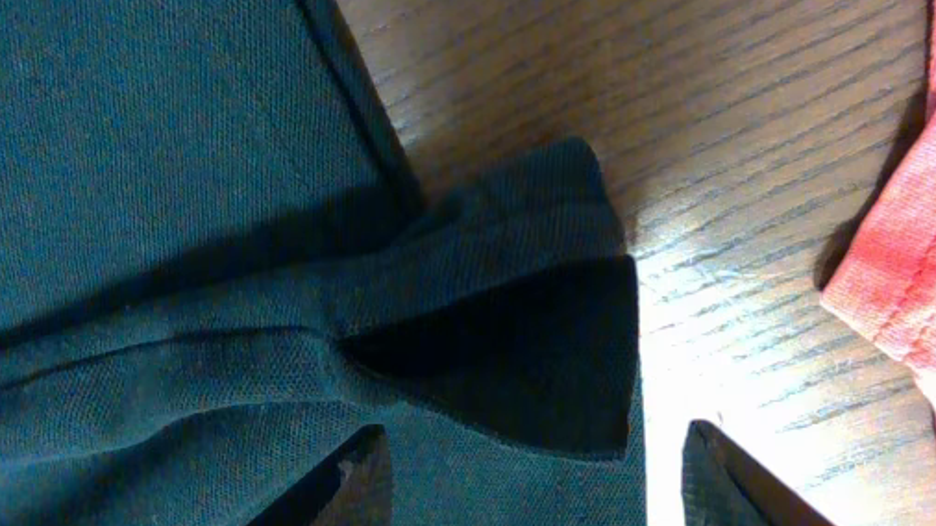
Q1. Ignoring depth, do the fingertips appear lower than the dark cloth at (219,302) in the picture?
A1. Yes.

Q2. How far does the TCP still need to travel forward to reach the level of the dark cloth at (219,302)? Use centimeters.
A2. I'd say 3.2 centimeters.

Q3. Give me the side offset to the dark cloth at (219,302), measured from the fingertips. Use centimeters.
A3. Around 6.2 centimeters left.

